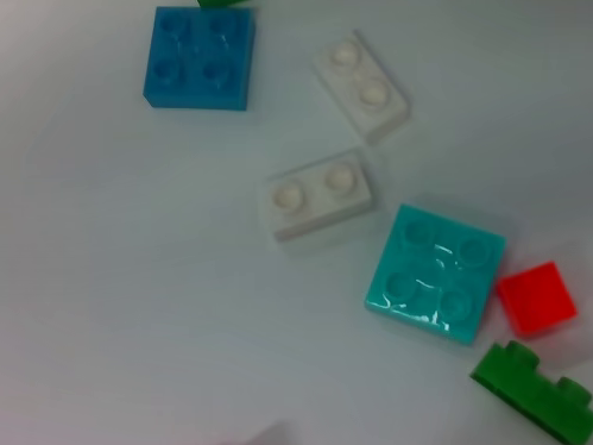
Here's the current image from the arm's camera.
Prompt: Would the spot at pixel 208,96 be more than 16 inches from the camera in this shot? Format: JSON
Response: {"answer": false}

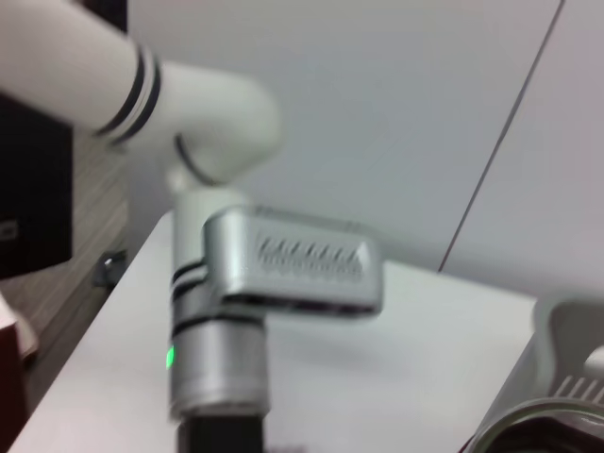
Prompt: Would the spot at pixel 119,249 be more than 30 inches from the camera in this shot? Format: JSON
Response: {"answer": true}

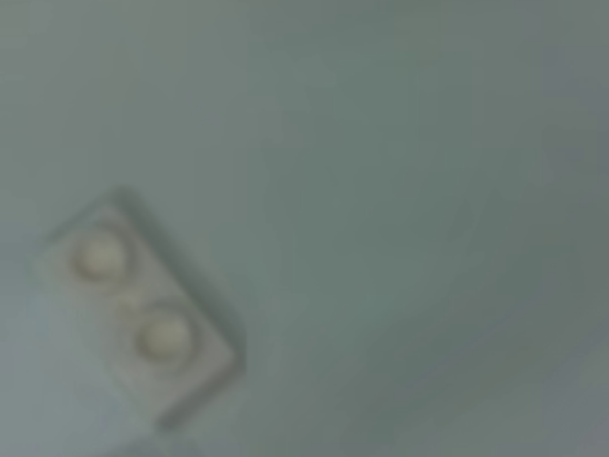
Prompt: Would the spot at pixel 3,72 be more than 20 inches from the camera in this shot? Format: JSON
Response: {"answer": false}

